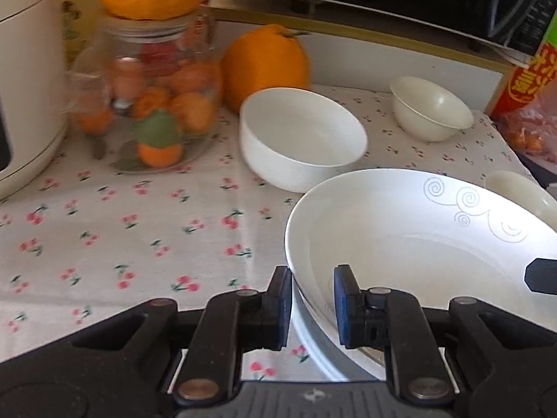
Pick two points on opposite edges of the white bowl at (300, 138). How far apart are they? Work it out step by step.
True size ≈ 11.1 cm
Edge pixels: (240, 140), (367, 140)
Size in pixels = 367 − 240 = 127 px
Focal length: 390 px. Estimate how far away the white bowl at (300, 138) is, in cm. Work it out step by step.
Depth = focal length × true size ÷ size in pixels = 390 × 11.1 ÷ 127 = 34.1 cm
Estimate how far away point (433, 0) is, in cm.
43.6
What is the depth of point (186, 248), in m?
0.26
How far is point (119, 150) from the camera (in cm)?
29.8
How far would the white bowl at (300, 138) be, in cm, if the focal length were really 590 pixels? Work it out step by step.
Depth = focal length × true size ÷ size in pixels = 590 × 11.1 ÷ 127 = 51.6 cm
